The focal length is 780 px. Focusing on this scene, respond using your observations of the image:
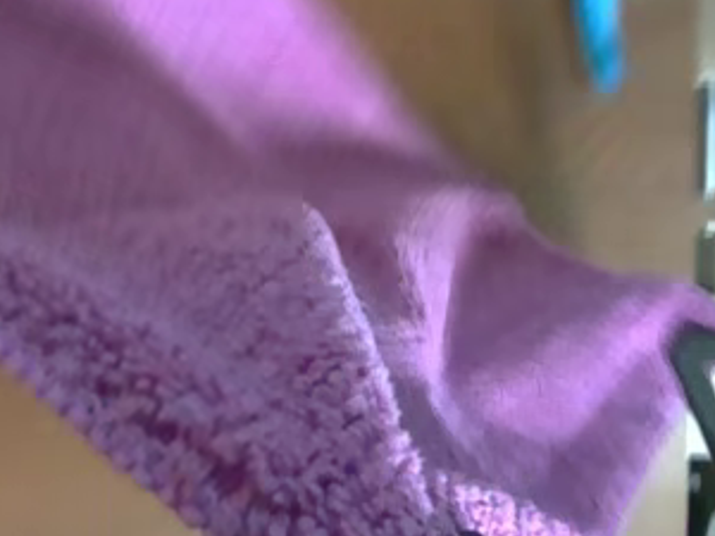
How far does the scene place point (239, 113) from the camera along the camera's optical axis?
0.861 feet

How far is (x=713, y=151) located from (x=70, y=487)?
1.126m

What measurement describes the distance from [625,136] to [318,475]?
61.8 centimetres

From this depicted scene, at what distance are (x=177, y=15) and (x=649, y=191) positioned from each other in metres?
0.575

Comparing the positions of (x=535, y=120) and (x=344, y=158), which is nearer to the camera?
(x=344, y=158)

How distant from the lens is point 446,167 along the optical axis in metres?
0.387

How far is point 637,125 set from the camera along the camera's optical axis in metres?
0.671

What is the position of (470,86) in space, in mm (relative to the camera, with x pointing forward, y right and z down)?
(406, 60, -95)

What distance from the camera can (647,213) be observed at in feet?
2.316

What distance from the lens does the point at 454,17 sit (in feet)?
1.275

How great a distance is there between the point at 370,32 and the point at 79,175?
16.8 centimetres

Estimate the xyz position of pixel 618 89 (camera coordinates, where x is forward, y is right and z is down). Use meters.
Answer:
(0.620, 0.214, -0.146)

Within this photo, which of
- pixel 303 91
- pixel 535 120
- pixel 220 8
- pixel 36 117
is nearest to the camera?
pixel 36 117

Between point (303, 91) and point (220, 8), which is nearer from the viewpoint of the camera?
point (220, 8)

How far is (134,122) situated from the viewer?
0.728 ft

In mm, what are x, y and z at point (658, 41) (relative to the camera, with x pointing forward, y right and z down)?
(722, 288, -216)

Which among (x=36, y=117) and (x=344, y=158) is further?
(x=344, y=158)

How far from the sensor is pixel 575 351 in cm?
26.4

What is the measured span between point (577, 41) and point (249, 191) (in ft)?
1.196

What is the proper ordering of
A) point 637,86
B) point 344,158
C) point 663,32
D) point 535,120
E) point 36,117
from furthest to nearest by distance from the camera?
point 663,32
point 637,86
point 535,120
point 344,158
point 36,117

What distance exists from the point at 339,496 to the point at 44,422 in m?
0.150

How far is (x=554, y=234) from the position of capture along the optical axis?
515 mm

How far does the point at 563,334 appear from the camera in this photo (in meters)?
0.270
